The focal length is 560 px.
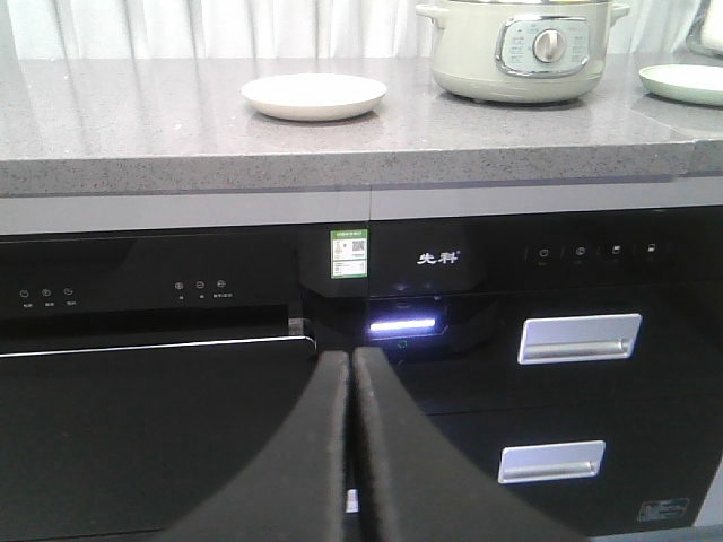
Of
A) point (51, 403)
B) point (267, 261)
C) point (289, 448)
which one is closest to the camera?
point (289, 448)

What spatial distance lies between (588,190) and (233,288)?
435mm

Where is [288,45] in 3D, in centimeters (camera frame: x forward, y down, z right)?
(115.7, -41.5, -12.3)

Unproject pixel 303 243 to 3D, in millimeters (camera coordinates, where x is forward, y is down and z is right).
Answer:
(662, -5, -53)

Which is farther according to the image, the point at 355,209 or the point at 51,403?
the point at 51,403

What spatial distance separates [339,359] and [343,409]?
0.064ft

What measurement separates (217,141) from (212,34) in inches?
23.61

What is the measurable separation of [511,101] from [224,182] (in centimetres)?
40.6

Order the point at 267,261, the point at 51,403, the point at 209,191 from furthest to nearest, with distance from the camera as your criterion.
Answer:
the point at 51,403 > the point at 267,261 > the point at 209,191

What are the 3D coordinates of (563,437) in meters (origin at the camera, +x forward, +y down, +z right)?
(0.860, 0.287, 0.325)

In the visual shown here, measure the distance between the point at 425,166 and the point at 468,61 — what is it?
22.2cm

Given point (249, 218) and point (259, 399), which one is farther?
point (259, 399)

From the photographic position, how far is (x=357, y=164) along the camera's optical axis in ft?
2.012

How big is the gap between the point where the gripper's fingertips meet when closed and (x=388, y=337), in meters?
0.625

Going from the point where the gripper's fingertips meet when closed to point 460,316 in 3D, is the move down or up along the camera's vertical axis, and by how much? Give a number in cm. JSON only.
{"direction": "down", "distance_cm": 6.0}

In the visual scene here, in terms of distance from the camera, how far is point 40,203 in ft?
1.980

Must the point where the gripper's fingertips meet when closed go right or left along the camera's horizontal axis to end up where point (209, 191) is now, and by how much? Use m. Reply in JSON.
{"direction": "left", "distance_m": 0.152}

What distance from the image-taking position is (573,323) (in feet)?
2.490

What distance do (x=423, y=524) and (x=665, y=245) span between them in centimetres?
76.3

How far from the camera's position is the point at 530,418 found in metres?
0.834

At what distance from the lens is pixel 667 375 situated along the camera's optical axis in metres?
0.820

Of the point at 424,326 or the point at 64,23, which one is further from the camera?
the point at 64,23

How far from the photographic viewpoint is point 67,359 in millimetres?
684

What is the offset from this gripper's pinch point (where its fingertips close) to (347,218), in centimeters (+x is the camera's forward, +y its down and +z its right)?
(53.2, -6.4, -0.2)

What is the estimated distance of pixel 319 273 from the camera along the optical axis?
684 mm

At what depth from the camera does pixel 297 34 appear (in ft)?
3.765

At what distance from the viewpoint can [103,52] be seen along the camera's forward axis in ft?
3.727
